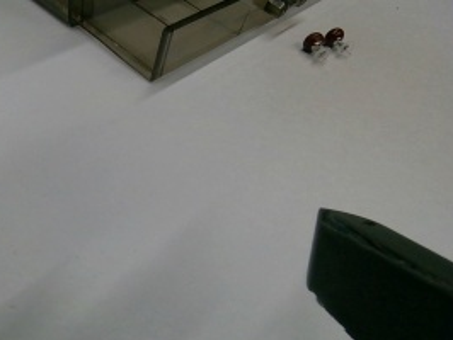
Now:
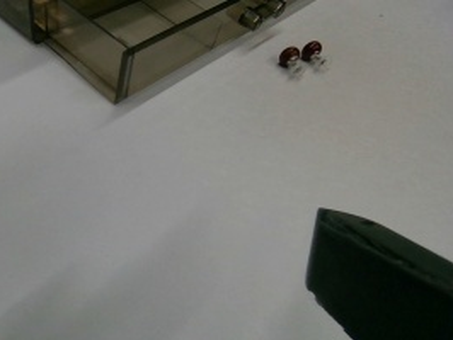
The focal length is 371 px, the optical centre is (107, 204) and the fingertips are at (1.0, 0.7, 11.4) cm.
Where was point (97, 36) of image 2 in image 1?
[135, 17]
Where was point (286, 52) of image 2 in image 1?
[310, 37]
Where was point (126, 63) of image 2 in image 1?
[165, 40]
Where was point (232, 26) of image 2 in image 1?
[258, 13]
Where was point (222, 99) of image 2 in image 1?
[250, 80]
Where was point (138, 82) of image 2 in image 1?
[173, 61]
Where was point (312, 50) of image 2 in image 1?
[335, 36]
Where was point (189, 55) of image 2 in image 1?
[217, 40]
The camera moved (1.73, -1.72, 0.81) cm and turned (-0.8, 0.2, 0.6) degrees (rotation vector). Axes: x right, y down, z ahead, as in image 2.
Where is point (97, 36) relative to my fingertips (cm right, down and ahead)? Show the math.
Same point in image 1: (135, 17)
Lens distortion: small
Without the rotation = (135, 17) rotated by (0.8, -0.2, -0.6) degrees = (132, 10)
Parallax in x = 132 - 97 = 35 px
Pixels from centre = 132 - 107 = 25 px
Depth = (focal length · move right - pixels from centre · move ahead) / parallax = (371 · 1.73 - 25 · 0.81) / 35 = (641.83 - 20.25) / 35 = 621.58 / 35 = 17.8 cm
Right of the camera = (x - centre x) · depth / focal length = (97 - 107) · 17.8 / 371 = -0.5 cm
Down from the camera = (y - centre y) · depth / focal length = (36 - 204) · 17.8 / 371 = -8.1 cm
From the fingertips = (right, down, depth) - fingertips = (-0.5, -8.1, 17.8) - (1.0, 0.7, 11.4) = (-1.5, -8.8, 6.4) cm
Would closing now pinch that exact spot? no
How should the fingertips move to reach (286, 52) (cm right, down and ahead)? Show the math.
Same point in image 1: (310, 37)
Lens distortion: small
Without the rotation = (310, 37) rotated by (0.8, -0.2, -0.6) degrees = (308, 29)
Parallax in y = 29 - 52 = -23 px
Pixels from centre = 29 - 204 = -175 px
Depth = (focal length · move down - pixels from centre · move ahead) / parallax = (371 · (-1.72) - (-175) · 0.81) / (-23) = (-638.12 - (-141.75)) / (-23) = -496.37 / (-23) = 21.6 cm
Right of the camera ≈ 10.5 cm
Down from the camera ≈ -9.0 cm
From the fingertips = (right, down, depth) - fingertips = (10.5, -9.0, 21.6) - (1.0, 0.7, 11.4) = (9.5, -9.7, 10.2) cm
Would closing now pinch that exact spot? no
